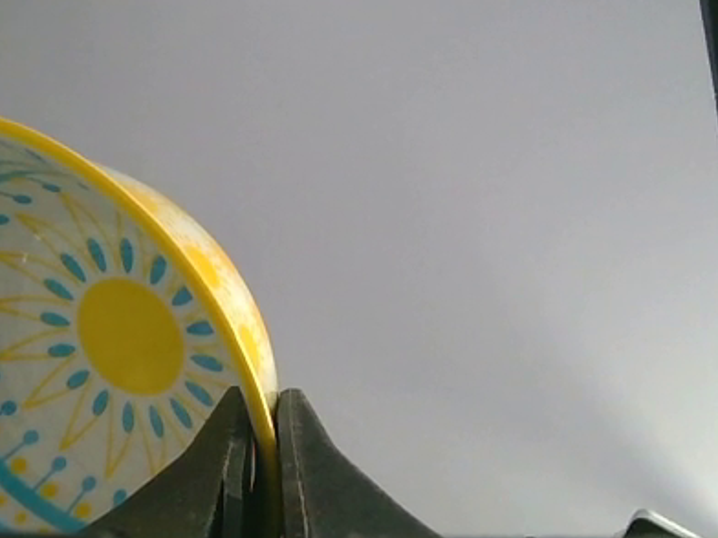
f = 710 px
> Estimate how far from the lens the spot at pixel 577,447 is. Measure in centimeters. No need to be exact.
63 cm from the camera.
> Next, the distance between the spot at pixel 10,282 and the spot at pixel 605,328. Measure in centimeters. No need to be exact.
It comes to 52 cm.
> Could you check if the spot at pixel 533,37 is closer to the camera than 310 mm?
No
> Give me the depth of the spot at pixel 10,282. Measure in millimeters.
Maybe 170 mm.
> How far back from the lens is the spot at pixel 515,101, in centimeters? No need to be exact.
I'd estimate 55 cm.
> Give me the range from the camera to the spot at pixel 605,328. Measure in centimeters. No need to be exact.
Roughly 60 cm.
